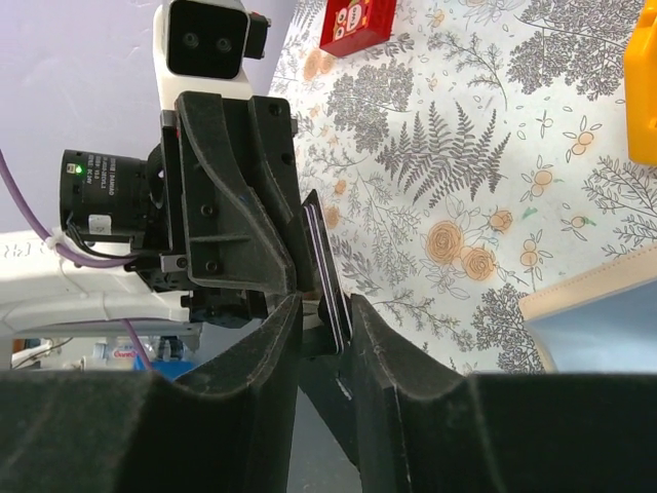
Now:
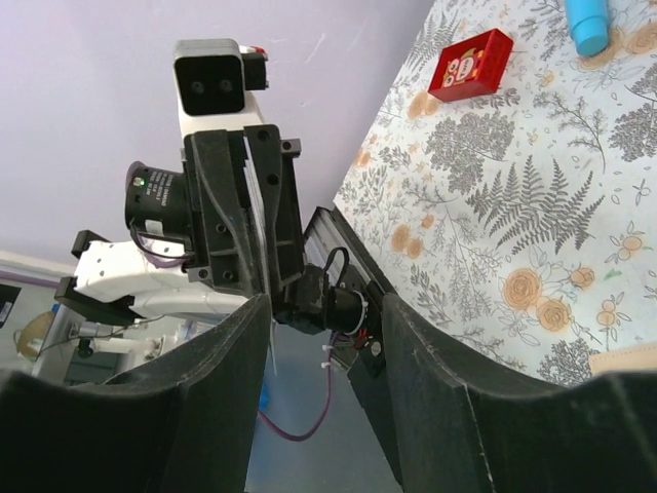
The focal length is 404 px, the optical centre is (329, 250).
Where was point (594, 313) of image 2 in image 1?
[517, 255]
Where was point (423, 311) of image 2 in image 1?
[351, 283]
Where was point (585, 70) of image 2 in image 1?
[474, 4]
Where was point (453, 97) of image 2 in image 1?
[346, 50]
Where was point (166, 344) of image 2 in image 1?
[88, 365]
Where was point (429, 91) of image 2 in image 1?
[321, 47]
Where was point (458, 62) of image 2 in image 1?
[346, 11]
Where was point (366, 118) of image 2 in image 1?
[262, 86]
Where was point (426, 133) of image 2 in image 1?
[325, 93]
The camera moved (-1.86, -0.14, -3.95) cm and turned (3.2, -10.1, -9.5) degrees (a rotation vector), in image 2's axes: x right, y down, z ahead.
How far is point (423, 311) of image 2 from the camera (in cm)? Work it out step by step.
Match in image 1: (351, 283)
Lens distortion: small
Corrected for the turn = (351, 283) rotated by (-3.2, 10.1, 9.5) degrees = (416, 316)
Shift in x = 416 - 423 = -7 px, too small to triangulate
Depth ≈ 48.8 cm
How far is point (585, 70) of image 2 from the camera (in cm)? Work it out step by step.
Match in image 1: (474, 4)
Lens distortion: small
Corrected for the turn = (474, 4) rotated by (-3.2, 10.1, 9.5) degrees = (595, 48)
Shift in y = 48 - 70 = -22 px
Pixels from centre = 48 - 250 = -202 px
Depth = (focal length · move down - pixels from centre · move ahead) / shift = (404 · (-0.14) - (-202) · (-3.95)) / (-22) = (-56.56 - 797.9) / (-22) = -854.46 / (-22) = 38.8 cm
